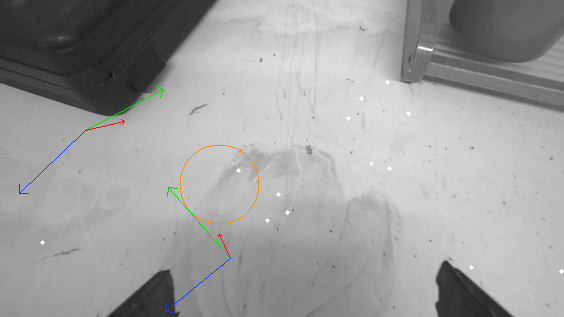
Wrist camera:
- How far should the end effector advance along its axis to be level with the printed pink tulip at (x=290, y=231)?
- 47 millimetres
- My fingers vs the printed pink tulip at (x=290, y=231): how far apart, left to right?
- 9 millimetres left
